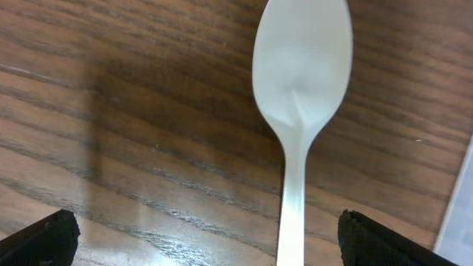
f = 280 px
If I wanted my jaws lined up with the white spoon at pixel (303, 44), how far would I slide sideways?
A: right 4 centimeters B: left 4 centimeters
A: right 4 centimeters
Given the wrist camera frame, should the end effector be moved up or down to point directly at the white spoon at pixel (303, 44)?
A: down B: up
B: up
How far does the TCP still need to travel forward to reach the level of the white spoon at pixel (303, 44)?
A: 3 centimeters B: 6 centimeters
A: 3 centimeters
